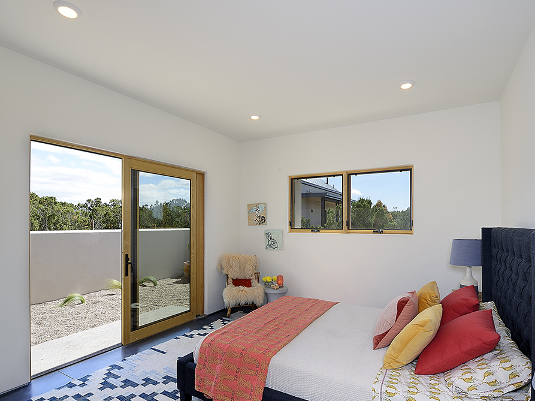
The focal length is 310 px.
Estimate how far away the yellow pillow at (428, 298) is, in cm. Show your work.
Opposite edges: (436, 281), (418, 312)
Real size: about 29.3 cm
Size in pixels = sqrt((436 - 418)^2 + (312 - 281)^2) = 36 px
Depth = focal length * real size / size in pixels = 310 * 29.3 / 36 = 252.3 cm
